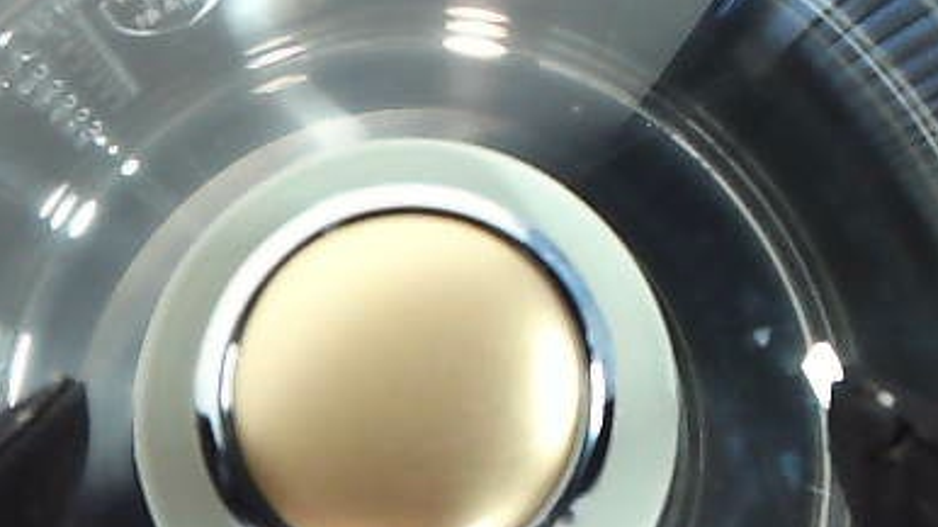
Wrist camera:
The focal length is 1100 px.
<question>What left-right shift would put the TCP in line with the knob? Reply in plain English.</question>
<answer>My estimate is 0.2 inches to the left.</answer>
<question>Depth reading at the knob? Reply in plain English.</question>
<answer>Depth: 4.9 inches.</answer>
